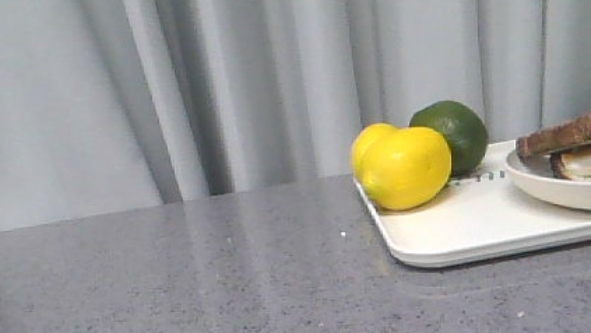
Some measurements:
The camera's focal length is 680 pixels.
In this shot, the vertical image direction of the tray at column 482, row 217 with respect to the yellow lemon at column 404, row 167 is down.
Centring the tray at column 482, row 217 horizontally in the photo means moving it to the left.
